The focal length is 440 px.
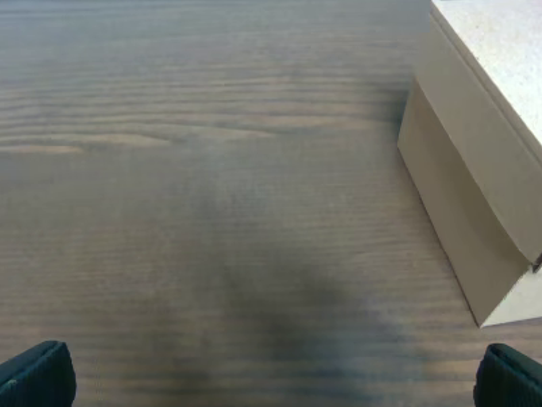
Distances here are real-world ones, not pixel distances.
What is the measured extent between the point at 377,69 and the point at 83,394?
0.998 feet

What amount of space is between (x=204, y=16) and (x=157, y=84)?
0.355ft

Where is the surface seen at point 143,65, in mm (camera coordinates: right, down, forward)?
(-107, -115, 369)

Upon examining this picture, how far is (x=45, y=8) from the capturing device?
17.28 inches

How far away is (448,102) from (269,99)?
0.154 metres

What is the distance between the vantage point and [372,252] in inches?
9.71

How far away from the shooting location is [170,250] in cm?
25.0

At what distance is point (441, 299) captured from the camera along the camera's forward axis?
0.227 m

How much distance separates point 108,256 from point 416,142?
19.3 centimetres

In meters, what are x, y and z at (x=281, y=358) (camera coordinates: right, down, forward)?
(0.005, 0.075, 0.209)

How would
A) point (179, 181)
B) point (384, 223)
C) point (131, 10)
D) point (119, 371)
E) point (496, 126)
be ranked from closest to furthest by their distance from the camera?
1. point (496, 126)
2. point (119, 371)
3. point (384, 223)
4. point (179, 181)
5. point (131, 10)

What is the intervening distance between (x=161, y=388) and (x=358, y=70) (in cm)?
27.4

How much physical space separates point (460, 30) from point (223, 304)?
0.572 feet

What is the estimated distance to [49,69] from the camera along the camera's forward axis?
0.370 metres

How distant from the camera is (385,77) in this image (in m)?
0.348

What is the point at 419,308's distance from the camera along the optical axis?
224mm

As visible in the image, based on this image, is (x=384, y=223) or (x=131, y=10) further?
(x=131, y=10)

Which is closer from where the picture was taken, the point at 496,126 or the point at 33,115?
the point at 496,126

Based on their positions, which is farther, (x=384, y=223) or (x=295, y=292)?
(x=384, y=223)

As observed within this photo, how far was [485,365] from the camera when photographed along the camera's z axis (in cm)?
9.1

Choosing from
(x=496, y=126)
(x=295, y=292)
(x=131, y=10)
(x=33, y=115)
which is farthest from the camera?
(x=131, y=10)

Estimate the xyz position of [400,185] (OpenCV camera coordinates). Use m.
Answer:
(0.082, -0.011, 0.277)

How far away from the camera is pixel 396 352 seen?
0.210 meters
